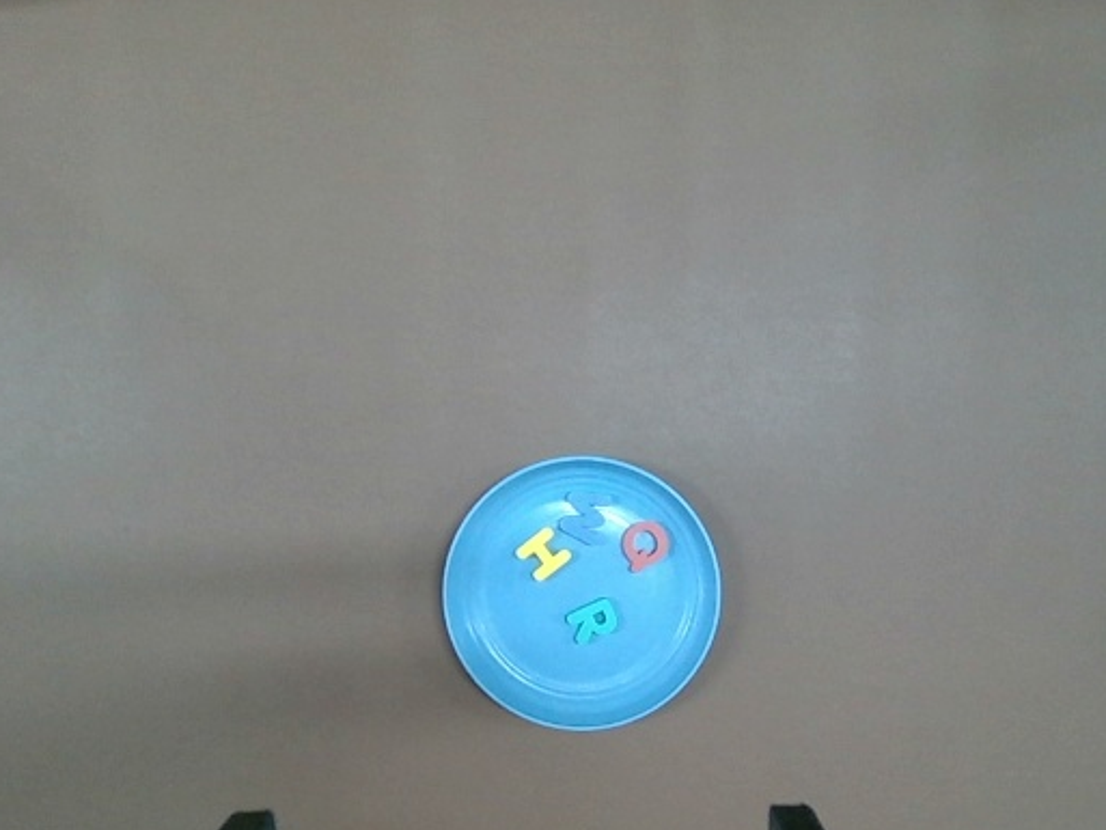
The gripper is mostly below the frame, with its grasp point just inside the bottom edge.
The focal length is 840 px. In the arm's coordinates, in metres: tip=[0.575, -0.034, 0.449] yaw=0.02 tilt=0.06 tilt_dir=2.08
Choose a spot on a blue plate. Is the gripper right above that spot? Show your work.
Blue plate: at (583, 570)
Spot straight below the gripper: (576, 556)
Error right in the picture ≈ 0.005 m
Error up in the picture ≈ -0.010 m
Picture right, in the arm's axes = (cos(yaw), sin(yaw)) = (cos(0.02), sin(0.02)) = (1.000, 0.020)
Picture up, in the arm's axes = (-sin(yaw), cos(yaw)) = (-0.020, 1.000)
Move = error right × picture right + error up × picture up = 0.005 × (1.000, 0.020) + (-0.010) × (-0.020, 1.000) = (0.005, -0.010) m
New position = tip + move = (0.575, -0.034) + (0.005, -0.010) = (0.580, -0.044) m
Distance to move = √(0.005² + (-0.010)²) = 0.011 m
Lined up (within 0.02 m)? 0.011 < 0.02, so yes
